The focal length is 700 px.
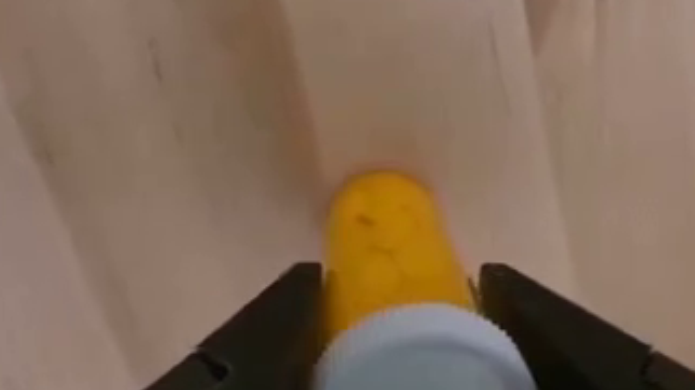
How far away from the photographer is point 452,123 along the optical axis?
0.420ft

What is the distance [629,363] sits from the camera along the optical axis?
0.072m

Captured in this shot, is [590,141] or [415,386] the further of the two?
[590,141]

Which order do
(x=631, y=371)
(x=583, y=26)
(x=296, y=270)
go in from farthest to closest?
(x=583, y=26), (x=296, y=270), (x=631, y=371)

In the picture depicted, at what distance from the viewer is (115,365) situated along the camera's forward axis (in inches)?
5.38

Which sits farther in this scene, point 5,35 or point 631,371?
point 5,35

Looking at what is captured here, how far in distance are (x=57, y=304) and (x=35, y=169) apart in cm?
2.7

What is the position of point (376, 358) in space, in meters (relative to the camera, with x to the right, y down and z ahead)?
(0.003, 0.018, 0.078)

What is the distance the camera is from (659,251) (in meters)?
0.142

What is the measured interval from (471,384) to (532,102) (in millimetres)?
66

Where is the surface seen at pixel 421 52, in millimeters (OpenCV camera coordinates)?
(13, -25, 123)

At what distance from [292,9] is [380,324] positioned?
0.061 metres

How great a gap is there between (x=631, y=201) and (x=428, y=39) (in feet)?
0.173

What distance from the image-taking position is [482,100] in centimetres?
12.7

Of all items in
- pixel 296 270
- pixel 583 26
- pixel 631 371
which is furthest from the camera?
pixel 583 26

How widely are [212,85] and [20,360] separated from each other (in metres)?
0.065

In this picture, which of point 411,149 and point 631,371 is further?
point 411,149

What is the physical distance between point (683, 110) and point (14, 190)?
4.87 inches

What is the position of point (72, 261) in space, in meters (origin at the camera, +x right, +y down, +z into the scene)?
(-0.050, 0.012, 0.128)

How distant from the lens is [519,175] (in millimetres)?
133

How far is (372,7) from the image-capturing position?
11.9cm

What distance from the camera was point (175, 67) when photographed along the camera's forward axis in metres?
0.119

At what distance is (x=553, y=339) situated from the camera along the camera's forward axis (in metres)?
0.079
